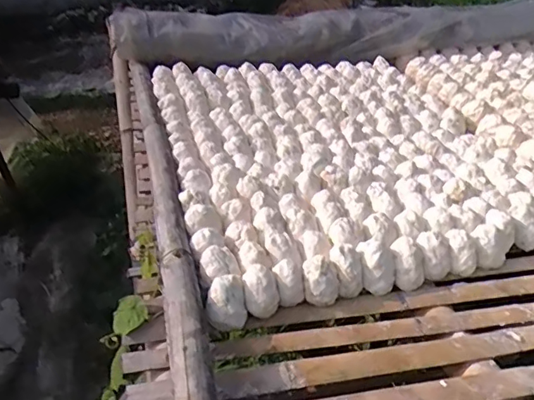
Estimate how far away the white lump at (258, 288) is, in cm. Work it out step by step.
Opposite edges: (257, 263), (265, 318)
True size ≈ 10.0 cm
Size in pixels = sqrt((265 - 257)^2 + (318 - 263)^2) = 56 px
Focal length ≈ 500 px
Distance = focal length * true size / size in pixels = 500 * 10.0 / 56 = 89.3 cm
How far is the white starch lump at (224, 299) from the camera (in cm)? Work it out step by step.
Opposite edges: (227, 274), (227, 331)
True size ≈ 10.0 cm
Size in pixels = 331 - 274 = 57 px
Distance = focal length * true size / size in pixels = 500 * 10.0 / 57 = 87.7 cm
